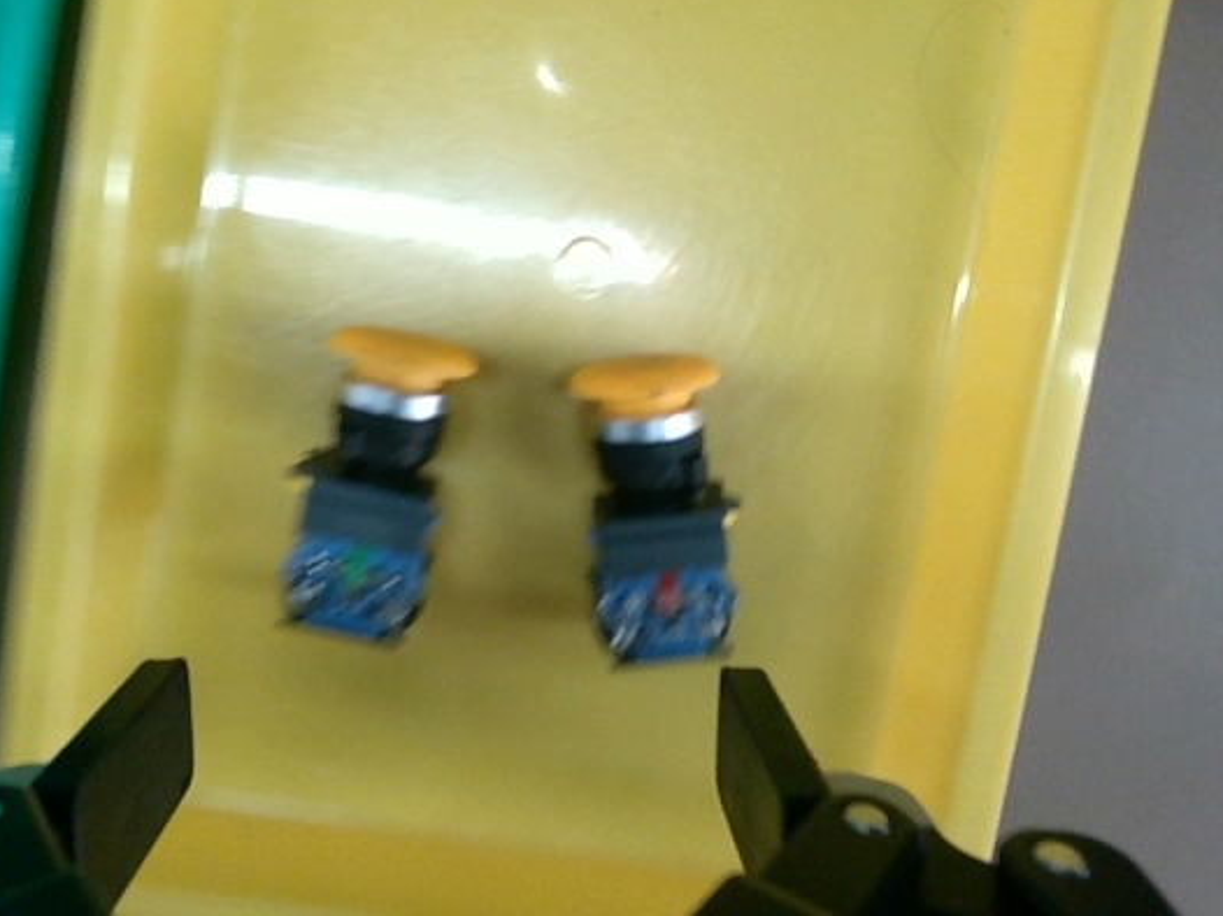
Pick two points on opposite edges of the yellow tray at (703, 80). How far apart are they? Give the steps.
Physical size ≈ 26.9 cm
Opposite edges: (43, 358), (1093, 358)
Apparent size = 1093 − 43 = 1050 px
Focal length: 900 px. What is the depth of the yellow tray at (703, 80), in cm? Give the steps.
Depth = focal length × physical size / apparent size = 900 × 26.9 / 1050 = 23.1 cm
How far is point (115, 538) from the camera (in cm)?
24.5
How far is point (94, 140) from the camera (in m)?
0.222
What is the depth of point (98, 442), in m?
0.233
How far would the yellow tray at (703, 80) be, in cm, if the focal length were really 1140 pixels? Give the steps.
Depth = focal length × physical size / apparent size = 1140 × 26.9 / 1050 = 29.2 cm
